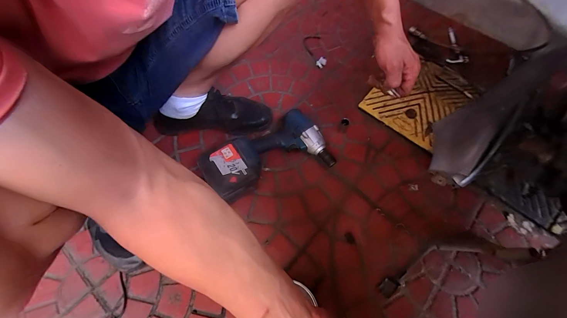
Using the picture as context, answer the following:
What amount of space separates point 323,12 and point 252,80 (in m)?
0.37

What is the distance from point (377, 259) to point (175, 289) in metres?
0.40

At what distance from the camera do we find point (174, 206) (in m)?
0.27

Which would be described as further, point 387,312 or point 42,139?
point 387,312

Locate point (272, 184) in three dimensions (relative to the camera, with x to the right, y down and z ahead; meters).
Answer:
(-0.025, 0.060, 0.598)

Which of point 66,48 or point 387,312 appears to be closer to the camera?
point 66,48

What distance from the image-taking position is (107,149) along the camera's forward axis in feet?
0.69

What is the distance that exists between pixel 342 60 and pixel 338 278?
612 millimetres

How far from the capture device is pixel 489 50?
2.695 feet

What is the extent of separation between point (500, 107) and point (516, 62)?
255 millimetres

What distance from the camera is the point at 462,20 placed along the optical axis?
90.7 centimetres

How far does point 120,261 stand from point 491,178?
816 millimetres

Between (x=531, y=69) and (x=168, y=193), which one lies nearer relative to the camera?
(x=168, y=193)

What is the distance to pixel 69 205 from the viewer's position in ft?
0.70

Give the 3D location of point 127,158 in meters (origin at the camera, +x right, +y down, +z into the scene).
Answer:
(-0.140, -0.001, 0.228)

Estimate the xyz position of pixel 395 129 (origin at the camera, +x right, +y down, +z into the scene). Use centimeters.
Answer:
(29.1, -7.7, 66.5)

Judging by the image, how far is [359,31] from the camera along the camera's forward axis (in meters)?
0.80

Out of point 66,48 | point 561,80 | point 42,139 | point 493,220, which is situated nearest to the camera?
point 42,139

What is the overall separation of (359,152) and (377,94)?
0.18 m

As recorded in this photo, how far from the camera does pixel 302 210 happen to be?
22.48 inches

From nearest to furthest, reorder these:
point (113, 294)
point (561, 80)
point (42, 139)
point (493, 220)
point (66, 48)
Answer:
point (42, 139) < point (66, 48) < point (113, 294) < point (493, 220) < point (561, 80)

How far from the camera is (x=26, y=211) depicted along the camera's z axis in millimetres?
197

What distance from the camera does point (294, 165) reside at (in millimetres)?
623
